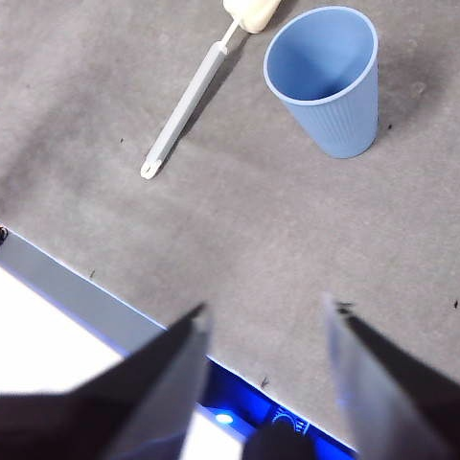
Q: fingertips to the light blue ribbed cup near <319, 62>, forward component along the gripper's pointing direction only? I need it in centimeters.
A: 27.9 cm.
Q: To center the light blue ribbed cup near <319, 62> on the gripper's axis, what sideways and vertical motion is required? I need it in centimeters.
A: 4.2 cm right, then 7.1 cm up.
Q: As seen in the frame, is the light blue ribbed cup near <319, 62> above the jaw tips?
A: Yes.
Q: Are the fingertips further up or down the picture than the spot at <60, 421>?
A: Up.
